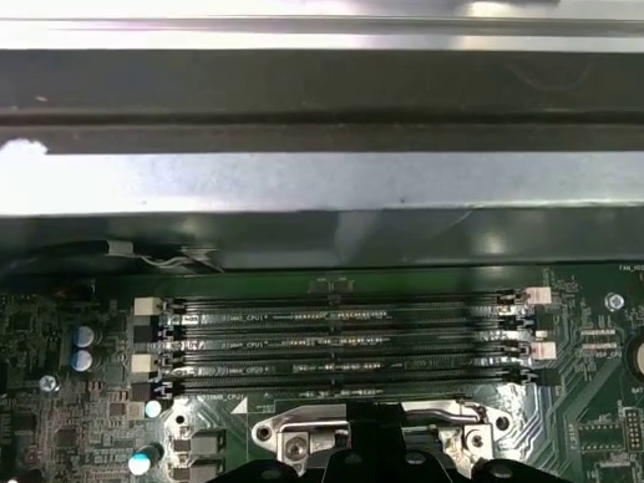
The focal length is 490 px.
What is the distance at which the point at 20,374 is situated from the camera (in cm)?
19.9

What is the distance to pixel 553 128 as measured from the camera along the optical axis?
5.7 cm

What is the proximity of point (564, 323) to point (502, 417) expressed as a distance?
1.87 inches

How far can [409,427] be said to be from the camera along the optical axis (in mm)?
190

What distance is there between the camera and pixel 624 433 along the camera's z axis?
7.69 inches

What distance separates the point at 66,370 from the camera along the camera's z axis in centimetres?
19.9

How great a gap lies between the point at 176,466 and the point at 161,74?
177 millimetres

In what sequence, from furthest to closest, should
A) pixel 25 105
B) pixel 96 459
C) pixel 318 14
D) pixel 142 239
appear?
pixel 318 14
pixel 96 459
pixel 142 239
pixel 25 105

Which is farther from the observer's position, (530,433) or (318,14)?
(318,14)

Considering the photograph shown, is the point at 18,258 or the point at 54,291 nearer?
the point at 18,258

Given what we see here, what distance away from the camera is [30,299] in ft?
0.67

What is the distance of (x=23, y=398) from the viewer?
0.647 ft

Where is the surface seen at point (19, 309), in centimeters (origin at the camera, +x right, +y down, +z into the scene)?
(-12.2, 2.7, 20.3)

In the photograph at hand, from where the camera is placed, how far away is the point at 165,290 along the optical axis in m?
0.20

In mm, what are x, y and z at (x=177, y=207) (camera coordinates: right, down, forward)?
(-16, -4, 55)

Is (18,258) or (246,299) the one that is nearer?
(18,258)

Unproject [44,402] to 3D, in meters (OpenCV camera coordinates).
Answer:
(-0.109, 0.063, 0.197)

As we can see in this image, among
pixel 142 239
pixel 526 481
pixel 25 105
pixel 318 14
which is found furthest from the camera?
pixel 318 14

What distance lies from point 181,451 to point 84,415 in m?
0.04

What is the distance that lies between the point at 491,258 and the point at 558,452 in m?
0.08

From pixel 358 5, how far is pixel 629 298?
0.19m

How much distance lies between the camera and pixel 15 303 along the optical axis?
203 mm

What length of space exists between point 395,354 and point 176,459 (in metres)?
0.10
